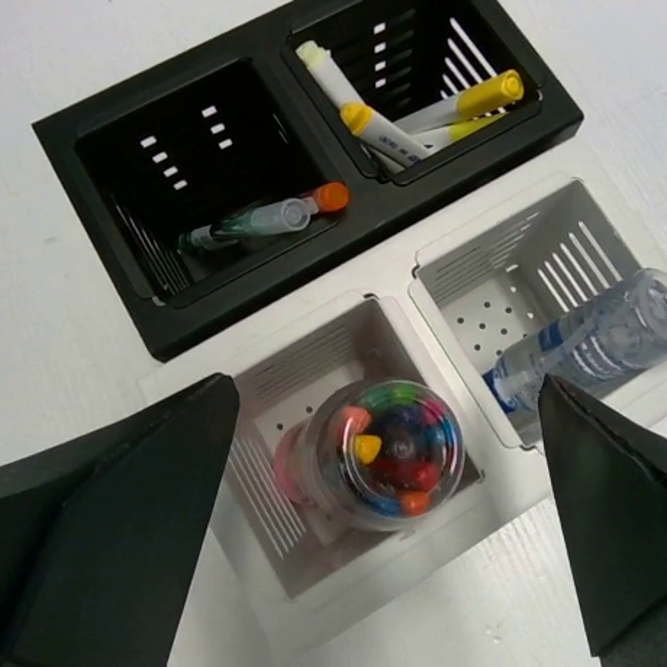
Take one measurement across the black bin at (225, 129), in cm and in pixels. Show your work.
True size ≈ 18.8 cm
Edge pixels: (95, 244), (508, 18)
Apparent size = √((508 - 95)² + (244 - 18)²) = 471 px
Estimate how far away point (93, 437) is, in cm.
10.0
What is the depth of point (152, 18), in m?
0.377
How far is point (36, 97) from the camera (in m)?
0.360
